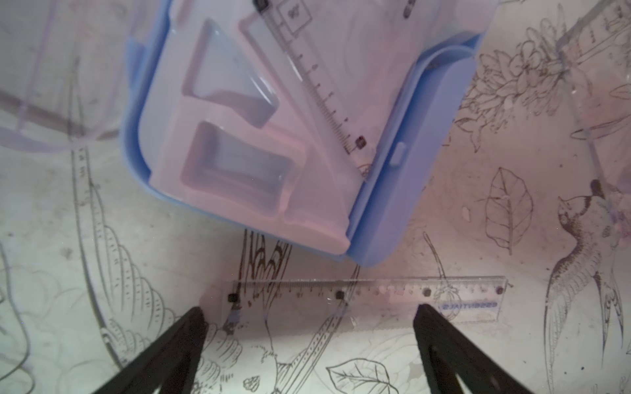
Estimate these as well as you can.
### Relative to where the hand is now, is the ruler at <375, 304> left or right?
right

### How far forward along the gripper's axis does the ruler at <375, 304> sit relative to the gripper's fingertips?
about 18 millimetres

